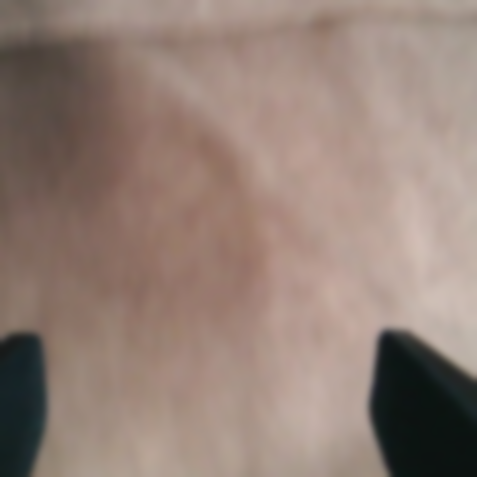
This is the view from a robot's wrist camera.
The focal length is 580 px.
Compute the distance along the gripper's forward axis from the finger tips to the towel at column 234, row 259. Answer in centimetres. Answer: roughly 8.6 cm
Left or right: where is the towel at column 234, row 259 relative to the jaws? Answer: right
